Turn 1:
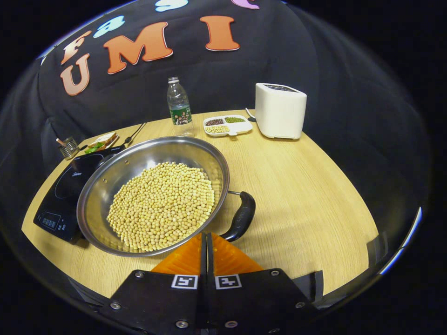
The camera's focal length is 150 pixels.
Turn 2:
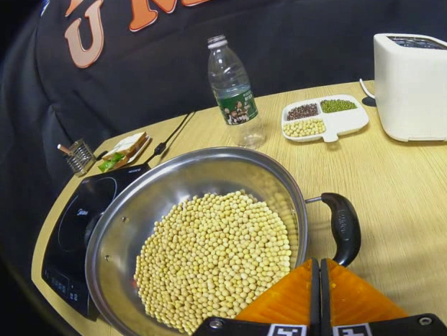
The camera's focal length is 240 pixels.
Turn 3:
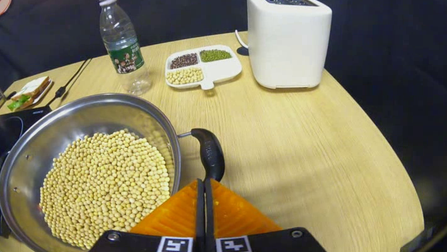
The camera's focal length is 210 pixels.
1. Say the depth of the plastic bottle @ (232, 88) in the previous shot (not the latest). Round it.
About 13 inches
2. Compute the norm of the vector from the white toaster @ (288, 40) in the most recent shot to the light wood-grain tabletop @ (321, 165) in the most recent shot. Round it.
About 8 inches
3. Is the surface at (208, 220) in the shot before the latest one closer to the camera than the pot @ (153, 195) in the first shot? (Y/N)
N
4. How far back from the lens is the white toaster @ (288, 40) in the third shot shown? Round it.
About 10 inches
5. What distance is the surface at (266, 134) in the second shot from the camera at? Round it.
About 17 inches
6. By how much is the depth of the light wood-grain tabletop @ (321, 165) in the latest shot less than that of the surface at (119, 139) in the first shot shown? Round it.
12 inches
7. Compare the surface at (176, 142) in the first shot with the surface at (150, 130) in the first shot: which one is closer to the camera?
The surface at (176, 142) in the first shot
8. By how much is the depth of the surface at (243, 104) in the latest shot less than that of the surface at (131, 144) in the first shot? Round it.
6 inches
